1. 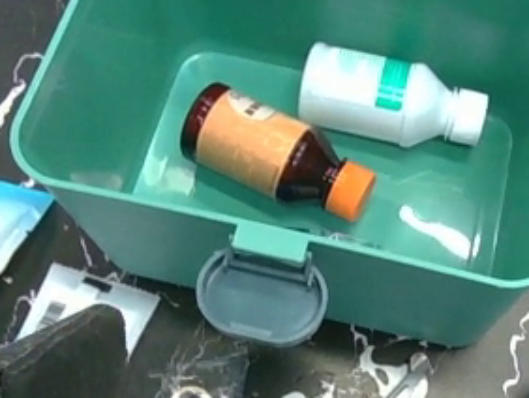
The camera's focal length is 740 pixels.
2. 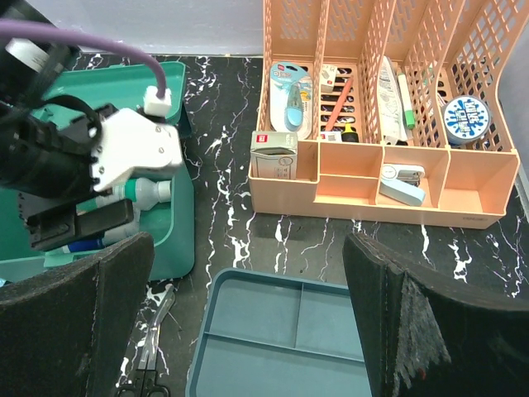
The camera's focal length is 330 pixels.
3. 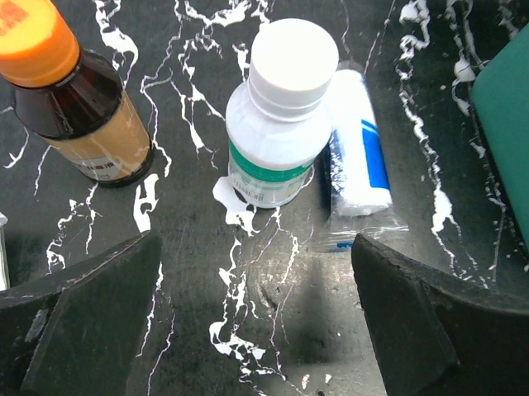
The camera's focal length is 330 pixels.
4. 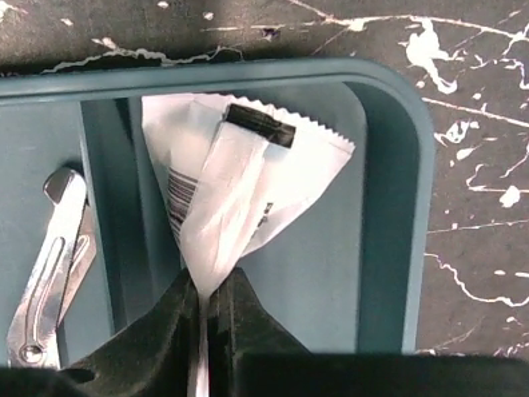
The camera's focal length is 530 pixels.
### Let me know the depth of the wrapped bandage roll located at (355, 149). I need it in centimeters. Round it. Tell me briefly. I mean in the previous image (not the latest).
Maybe 17 centimeters.

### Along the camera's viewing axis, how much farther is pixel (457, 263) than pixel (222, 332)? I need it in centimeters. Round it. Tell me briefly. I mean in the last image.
My estimate is 7 centimeters.

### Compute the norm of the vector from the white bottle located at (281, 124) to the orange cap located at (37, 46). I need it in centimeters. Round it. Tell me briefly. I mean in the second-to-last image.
8 centimeters

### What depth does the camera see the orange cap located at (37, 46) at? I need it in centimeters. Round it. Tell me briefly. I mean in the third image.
That's 10 centimeters.

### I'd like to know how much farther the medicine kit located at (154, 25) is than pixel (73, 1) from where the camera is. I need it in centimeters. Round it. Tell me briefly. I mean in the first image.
8 centimeters behind.

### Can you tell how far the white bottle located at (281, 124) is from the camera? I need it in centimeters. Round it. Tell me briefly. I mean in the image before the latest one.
Estimated at 12 centimeters.

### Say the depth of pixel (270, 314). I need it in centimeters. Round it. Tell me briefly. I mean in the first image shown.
28 centimeters or so.

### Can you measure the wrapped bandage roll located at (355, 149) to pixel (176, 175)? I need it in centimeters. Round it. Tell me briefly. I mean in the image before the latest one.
About 10 centimeters, straight-line.

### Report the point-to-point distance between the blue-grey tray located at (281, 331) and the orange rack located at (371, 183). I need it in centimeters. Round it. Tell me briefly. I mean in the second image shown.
Roughly 22 centimeters.

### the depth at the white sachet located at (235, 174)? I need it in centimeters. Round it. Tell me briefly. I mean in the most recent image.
Estimated at 13 centimeters.

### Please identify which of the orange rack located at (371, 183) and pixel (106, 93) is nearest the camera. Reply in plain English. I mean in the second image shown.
The orange rack located at (371, 183), by the look of it.

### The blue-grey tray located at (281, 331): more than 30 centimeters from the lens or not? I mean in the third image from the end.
Yes

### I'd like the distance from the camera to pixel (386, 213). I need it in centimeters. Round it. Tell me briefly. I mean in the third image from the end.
43 centimeters or so.

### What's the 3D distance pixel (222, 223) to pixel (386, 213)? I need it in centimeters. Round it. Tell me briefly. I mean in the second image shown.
Looks like 22 centimeters.

